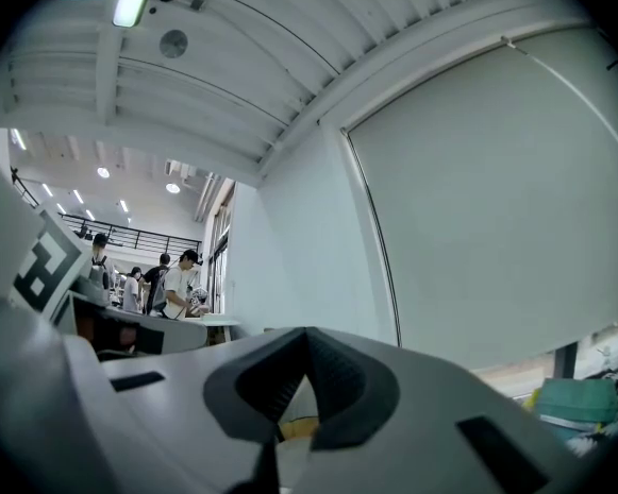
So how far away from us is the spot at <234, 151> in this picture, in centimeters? About 164.3 cm.
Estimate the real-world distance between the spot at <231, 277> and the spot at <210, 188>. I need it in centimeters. About 410.0 cm.
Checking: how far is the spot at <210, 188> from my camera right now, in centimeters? About 469.2 cm.
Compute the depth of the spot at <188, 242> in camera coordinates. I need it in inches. About 214.0 in.
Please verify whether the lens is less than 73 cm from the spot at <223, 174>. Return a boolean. False
